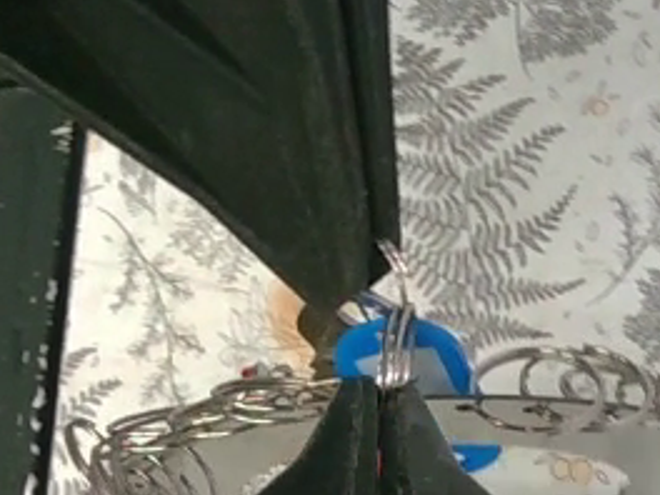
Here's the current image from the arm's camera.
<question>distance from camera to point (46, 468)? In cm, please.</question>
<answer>About 43.8 centimetres</answer>
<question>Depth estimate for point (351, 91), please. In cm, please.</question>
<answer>About 14.6 centimetres</answer>
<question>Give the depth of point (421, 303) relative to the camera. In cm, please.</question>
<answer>About 43.0 centimetres</answer>
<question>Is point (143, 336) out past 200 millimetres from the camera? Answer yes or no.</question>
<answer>Yes</answer>
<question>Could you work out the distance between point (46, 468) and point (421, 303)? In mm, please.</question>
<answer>About 182 millimetres</answer>
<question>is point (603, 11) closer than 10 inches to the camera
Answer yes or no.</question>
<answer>No</answer>
